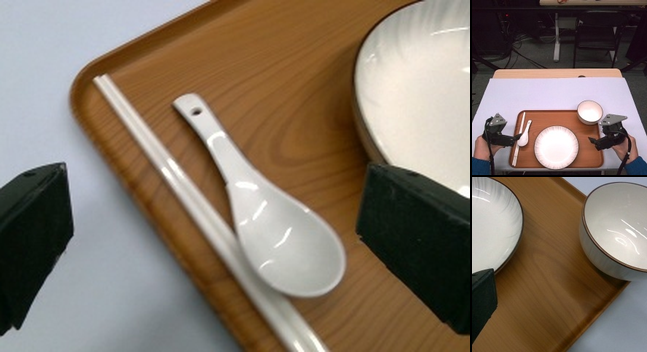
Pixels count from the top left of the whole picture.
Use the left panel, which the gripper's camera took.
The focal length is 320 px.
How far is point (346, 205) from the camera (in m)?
0.176
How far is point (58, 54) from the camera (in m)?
0.224
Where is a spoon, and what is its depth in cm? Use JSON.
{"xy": [263, 210], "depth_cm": 16.2}
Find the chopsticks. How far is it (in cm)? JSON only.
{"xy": [197, 204], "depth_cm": 17.2}
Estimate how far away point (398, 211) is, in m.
0.080
